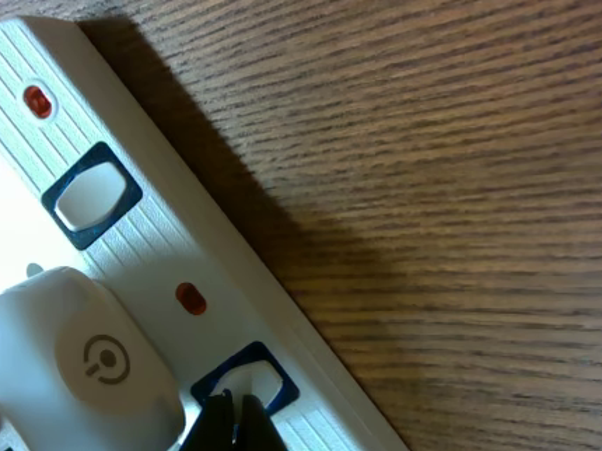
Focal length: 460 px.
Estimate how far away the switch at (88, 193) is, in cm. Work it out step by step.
Actual size ≈ 1.1 cm
Edge pixels: (74, 179), (110, 215)
Size in pixels = sqrt((110 - 74)^2 + (215 - 179)^2) = 51 px
Distance = focal length * actual size / size in pixels = 460 * 1.1 / 51 = 9.9 cm
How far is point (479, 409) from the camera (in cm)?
10.0
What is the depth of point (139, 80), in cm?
10.7
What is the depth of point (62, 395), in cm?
8.0
